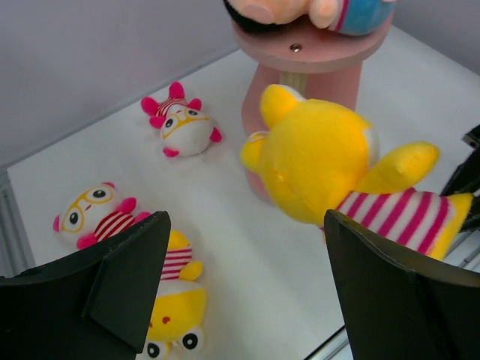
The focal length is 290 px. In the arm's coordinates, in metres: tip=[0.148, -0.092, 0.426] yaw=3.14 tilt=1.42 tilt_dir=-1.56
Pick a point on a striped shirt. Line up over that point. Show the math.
Striped shirt: pixel (410, 217)
Going straight down, the gripper lands at: (266, 317)
Gap right in the picture: about 0.099 m
Gap up in the picture: about 0.012 m
Picture right, in the arm's axes = (cos(yaw), sin(yaw)) = (cos(3.14), sin(3.14)) = (-1.000, 0.002)
Picture up, in the arm's axes = (-sin(yaw), cos(yaw)) = (-0.002, -1.000)
Move = gap right * picture right + gap up * picture up = 0.099 * (-1.000, 0.002) + 0.012 * (-0.002, -1.000) = (-0.099, -0.012) m
New position = tip + move = (0.148, -0.092) + (-0.099, -0.012) = (0.049, -0.104) m
Distance to move = sqrt((-0.099)^2 + (-0.012)^2) = 0.100 m
Already lined up (within 0.02 m)? 0.100 >= 0.02, so no
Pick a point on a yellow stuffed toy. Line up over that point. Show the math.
Yellow stuffed toy: pixel (316, 161)
Going straight down, the gripper lands at: (266, 317)
Gap right in the picture: about 0.047 m
Gap up in the picture: about 0.056 m
Picture right, in the arm's axes = (cos(yaw), sin(yaw)) = (cos(3.14), sin(3.14)) = (-1.000, 0.002)
Picture up, in the arm's axes = (-sin(yaw), cos(yaw)) = (-0.002, -1.000)
Move = gap right * picture right + gap up * picture up = 0.047 * (-1.000, 0.002) + 0.056 * (-0.002, -1.000) = (-0.047, -0.056) m
New position = tip + move = (0.148, -0.092) + (-0.047, -0.056) = (0.101, -0.148) m
Distance to move = sqrt((-0.047)^2 + (-0.056)^2) = 0.073 m
Already lined up (within 0.02 m)? 0.073 >= 0.02, so no
